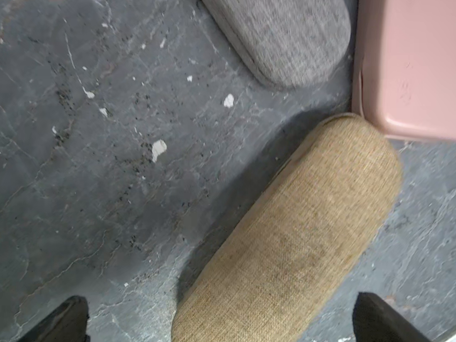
the pink case near (x=425, y=32) left-right offset from the fingertips: right 11.3 centimeters
the grey case near (x=274, y=1) alignment move from the gripper axis: right 2.7 centimeters and up 9.0 centimeters
the tan case near (x=287, y=256) offset left or right of the jaws: right 3.3 centimeters
Up/down (gripper camera) from the tool axis to the pink case near (x=425, y=32): up
remaining stroke from the fingertips to the grey case near (x=274, y=1): 9.9 centimeters
tool tip to the tan case near (x=287, y=256) along axis: 4.5 centimeters
